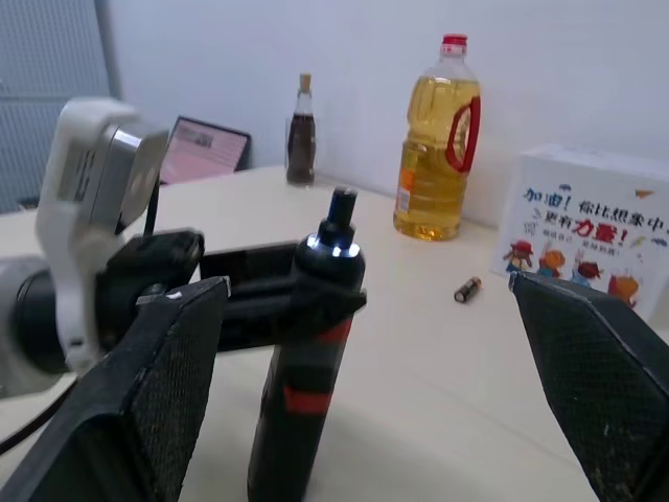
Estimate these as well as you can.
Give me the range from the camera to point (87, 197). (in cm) Depth: 15 centimetres.
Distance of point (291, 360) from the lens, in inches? Close to 7 inches.
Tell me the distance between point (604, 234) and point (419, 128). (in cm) Somewhere around 26 centimetres.
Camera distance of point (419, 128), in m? 0.56 metres or so.
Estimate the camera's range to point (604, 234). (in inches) Roughly 17 inches.
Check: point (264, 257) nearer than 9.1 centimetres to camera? no
